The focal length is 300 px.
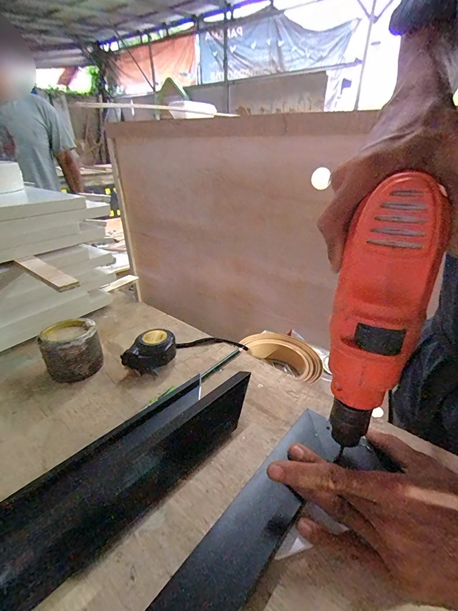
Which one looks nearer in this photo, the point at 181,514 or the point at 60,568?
the point at 60,568

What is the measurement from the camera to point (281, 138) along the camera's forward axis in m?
0.914

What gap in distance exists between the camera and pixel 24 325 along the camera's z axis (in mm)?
468

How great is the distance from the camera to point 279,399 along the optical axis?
0.378 m

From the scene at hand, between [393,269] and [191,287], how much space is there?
1.178 meters

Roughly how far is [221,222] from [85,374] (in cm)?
88.1

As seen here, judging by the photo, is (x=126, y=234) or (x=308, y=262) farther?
(x=126, y=234)

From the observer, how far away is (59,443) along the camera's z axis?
32.2 centimetres

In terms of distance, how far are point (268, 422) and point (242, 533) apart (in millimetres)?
128

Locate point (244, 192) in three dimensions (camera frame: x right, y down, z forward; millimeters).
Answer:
(56, -399, 1058)

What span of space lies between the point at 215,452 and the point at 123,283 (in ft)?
1.547

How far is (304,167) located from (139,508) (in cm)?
95.4

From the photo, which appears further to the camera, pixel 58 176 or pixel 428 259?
pixel 58 176

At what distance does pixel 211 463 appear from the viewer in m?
0.302

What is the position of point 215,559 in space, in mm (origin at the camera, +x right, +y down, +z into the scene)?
(-10, 184, 217)

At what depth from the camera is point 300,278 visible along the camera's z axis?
3.647 feet

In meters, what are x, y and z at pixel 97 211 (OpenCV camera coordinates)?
(-0.237, -0.170, 0.541)

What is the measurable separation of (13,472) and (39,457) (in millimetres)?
24

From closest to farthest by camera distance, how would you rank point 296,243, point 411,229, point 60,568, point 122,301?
point 411,229
point 60,568
point 122,301
point 296,243

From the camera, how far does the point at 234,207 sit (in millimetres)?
1109

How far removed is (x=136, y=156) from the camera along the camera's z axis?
3.899 ft

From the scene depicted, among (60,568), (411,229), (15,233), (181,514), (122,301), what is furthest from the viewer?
(122,301)

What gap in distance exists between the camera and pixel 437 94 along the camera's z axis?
0.729ft
